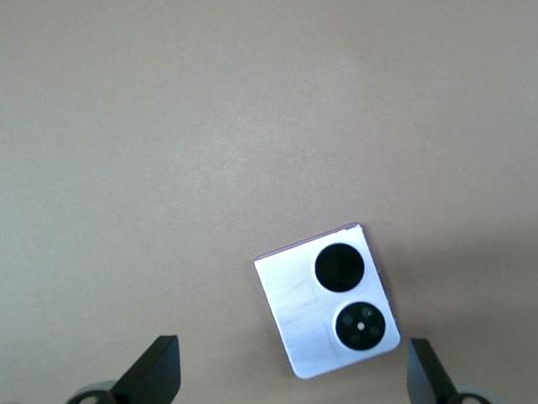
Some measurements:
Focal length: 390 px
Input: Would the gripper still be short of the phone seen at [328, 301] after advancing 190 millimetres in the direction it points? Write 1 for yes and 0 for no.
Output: 0
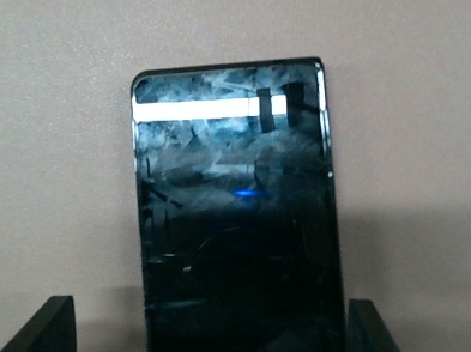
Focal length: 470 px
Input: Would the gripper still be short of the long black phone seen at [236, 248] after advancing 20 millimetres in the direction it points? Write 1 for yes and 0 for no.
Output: 0
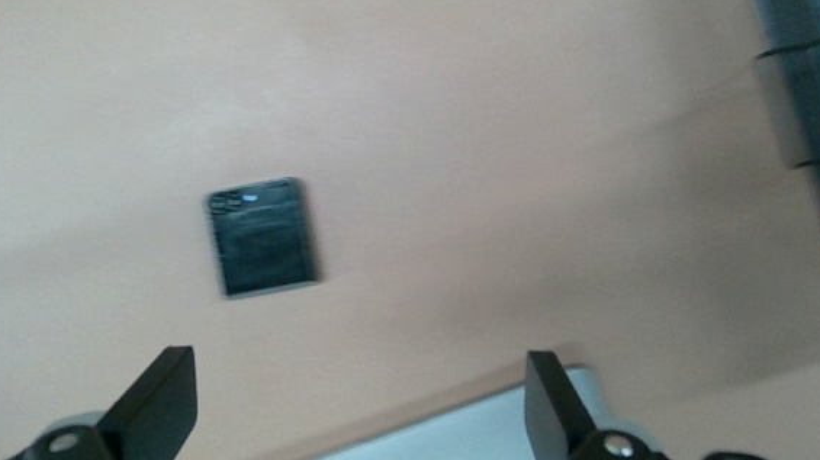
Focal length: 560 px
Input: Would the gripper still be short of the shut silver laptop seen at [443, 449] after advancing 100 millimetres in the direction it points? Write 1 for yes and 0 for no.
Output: 1
